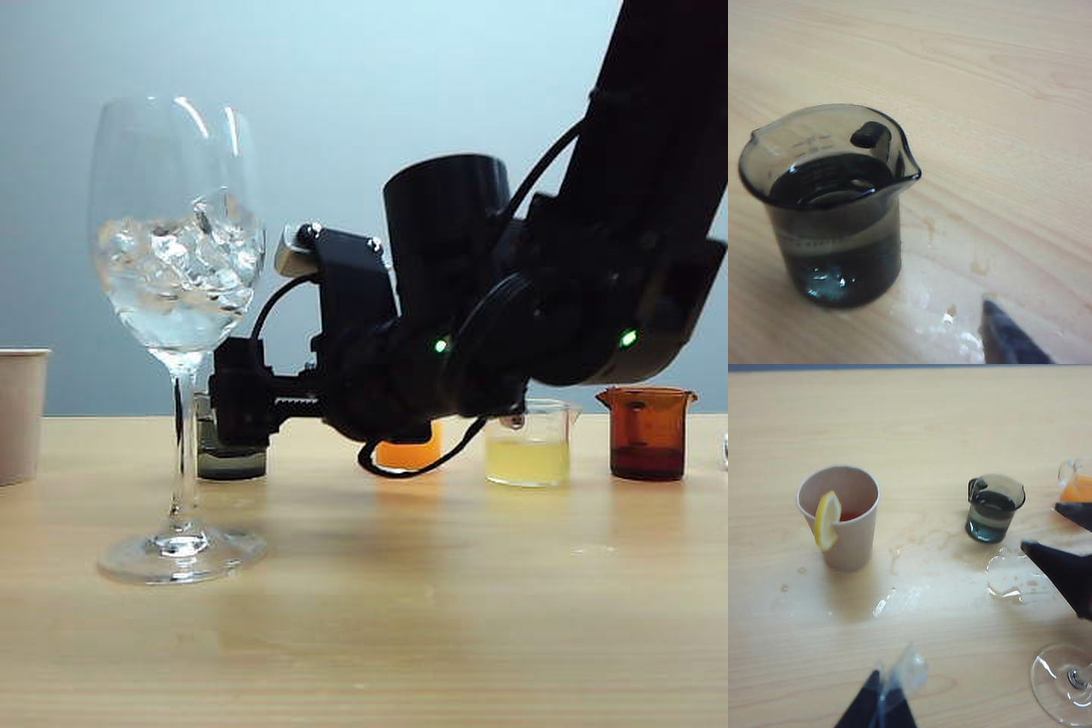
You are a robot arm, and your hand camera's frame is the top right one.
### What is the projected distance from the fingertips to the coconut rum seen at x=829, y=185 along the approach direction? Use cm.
7.0 centimeters from the fingertips.

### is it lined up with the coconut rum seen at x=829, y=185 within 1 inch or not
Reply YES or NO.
YES

